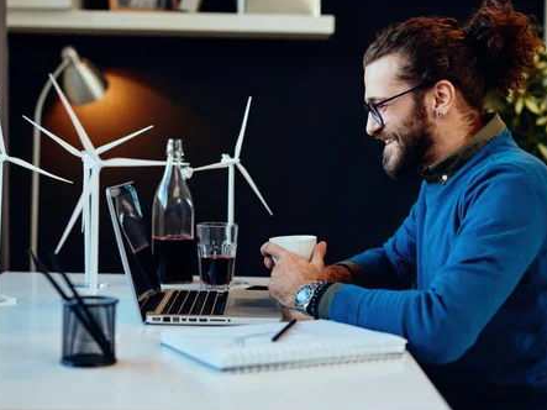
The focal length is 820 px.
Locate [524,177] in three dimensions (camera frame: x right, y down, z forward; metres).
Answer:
(0.44, -0.05, 1.45)

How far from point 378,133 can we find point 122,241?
0.65 meters

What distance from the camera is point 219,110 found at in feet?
10.8

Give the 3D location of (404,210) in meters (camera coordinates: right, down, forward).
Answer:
(0.53, 0.02, 3.31)

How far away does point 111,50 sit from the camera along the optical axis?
3.24 metres

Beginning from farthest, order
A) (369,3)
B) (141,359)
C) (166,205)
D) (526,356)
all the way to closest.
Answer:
(369,3) > (166,205) > (526,356) > (141,359)

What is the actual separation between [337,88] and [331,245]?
626 millimetres

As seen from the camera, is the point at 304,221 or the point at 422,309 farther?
the point at 304,221

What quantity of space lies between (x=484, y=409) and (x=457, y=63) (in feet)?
2.31

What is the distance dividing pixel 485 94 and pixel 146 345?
901mm

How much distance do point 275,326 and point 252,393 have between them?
0.29 metres

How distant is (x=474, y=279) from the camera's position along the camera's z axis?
4.36ft

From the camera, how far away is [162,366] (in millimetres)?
1230

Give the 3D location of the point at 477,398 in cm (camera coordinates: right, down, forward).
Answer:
(38, 36, 154)

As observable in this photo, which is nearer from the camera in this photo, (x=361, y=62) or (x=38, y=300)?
(x=38, y=300)

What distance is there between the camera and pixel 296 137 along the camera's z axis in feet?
10.8

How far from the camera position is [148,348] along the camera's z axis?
1340 millimetres

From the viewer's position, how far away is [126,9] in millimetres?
3044

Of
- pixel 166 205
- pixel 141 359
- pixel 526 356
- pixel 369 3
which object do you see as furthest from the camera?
pixel 369 3

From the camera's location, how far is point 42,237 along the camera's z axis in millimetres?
3291

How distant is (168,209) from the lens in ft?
6.60

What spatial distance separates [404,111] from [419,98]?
42 mm

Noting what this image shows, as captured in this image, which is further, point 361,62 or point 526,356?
point 361,62
